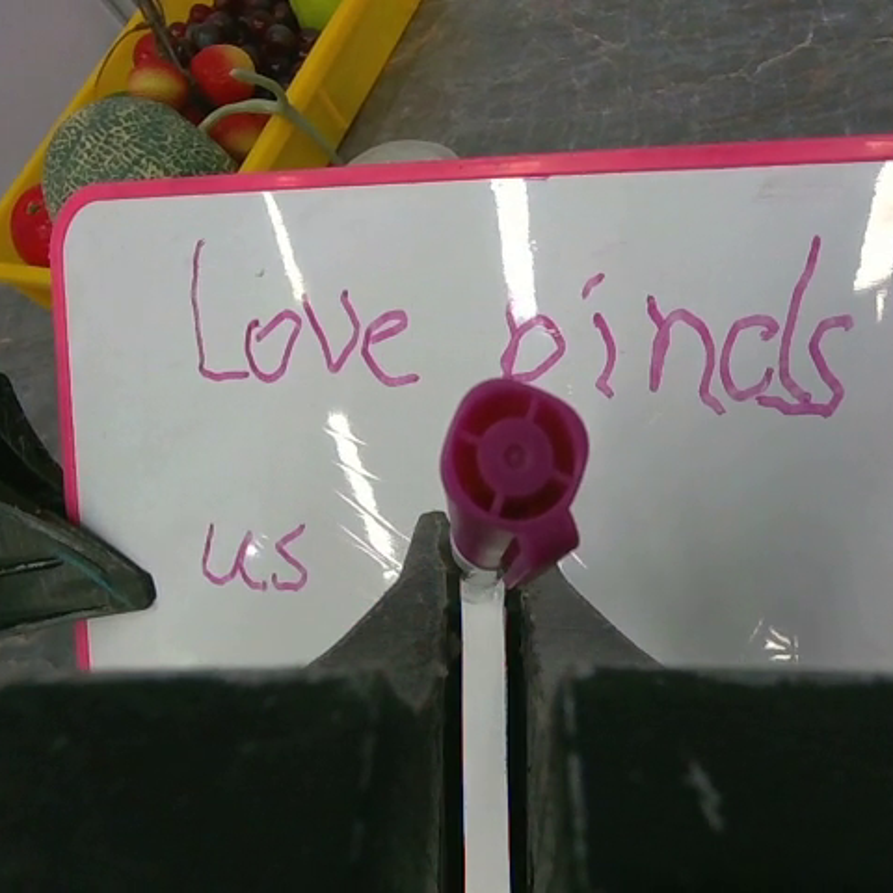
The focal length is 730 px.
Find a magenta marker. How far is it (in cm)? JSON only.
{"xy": [514, 447], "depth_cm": 6.5}
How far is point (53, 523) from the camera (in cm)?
27.1
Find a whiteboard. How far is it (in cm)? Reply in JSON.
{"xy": [817, 348], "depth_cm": 16.9}
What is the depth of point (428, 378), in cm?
21.5
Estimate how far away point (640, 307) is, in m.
0.185
